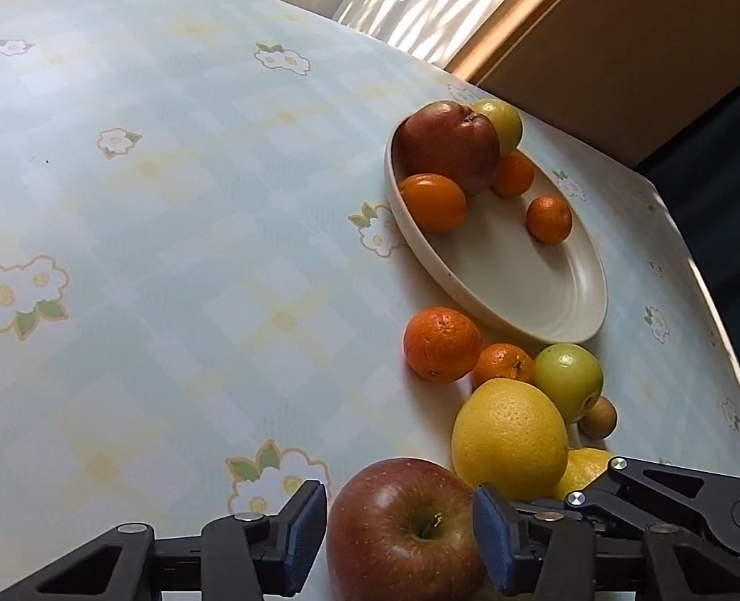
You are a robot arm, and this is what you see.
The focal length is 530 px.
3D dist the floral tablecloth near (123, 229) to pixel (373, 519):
17 centimetres.
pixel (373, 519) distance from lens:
16 centimetres.
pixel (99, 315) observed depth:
20 centimetres.
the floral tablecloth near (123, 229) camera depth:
22 centimetres.
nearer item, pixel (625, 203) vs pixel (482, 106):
Pixel (482, 106).
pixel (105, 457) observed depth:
17 centimetres.
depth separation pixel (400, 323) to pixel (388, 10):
54 centimetres.
